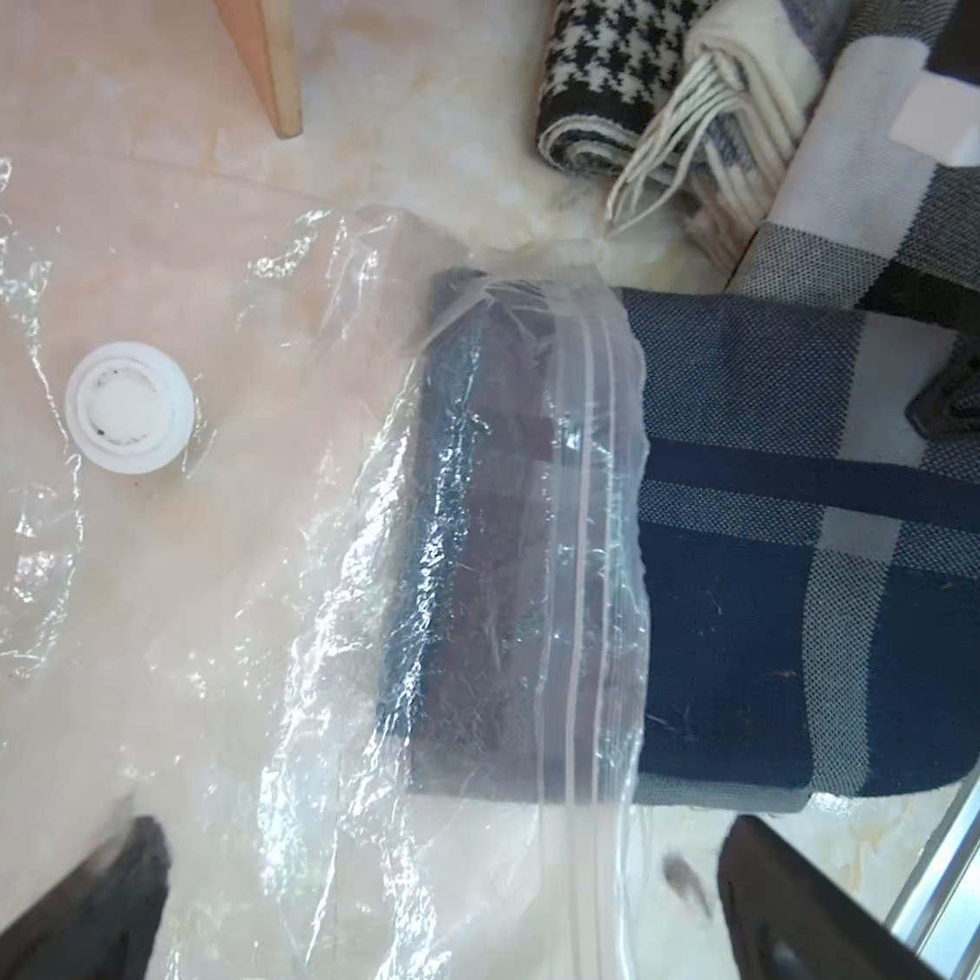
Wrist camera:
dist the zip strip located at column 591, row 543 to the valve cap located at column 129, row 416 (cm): 22
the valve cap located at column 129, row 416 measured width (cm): 6
